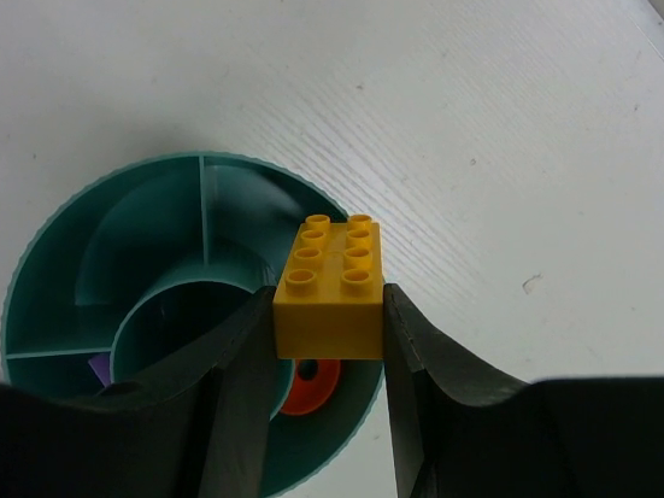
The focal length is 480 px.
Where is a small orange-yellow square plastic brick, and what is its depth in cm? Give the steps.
Location: (328, 302)
Edges: (278, 286), (382, 286)
Apparent size = 382 - 278 = 104 px
Actual size ≈ 3.0 cm
Distance from the camera = focal length * actual size / apparent size = 480 * 3.0 / 104 = 13.8 cm
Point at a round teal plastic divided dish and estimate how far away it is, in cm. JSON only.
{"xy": [154, 253], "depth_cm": 25.2}
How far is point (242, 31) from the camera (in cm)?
26.5
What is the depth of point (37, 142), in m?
0.25
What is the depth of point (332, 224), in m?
0.18
